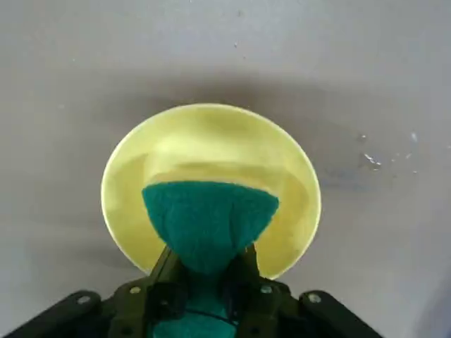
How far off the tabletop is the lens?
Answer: ~6.7 inches.
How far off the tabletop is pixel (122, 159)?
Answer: ~1.4 inches.
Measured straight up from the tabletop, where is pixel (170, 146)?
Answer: ~1.0 inches.
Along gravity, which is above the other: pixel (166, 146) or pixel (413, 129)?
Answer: Pixel (166, 146).
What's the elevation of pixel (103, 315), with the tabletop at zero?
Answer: ~4.1 inches.
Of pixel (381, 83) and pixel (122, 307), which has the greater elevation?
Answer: Pixel (122, 307).
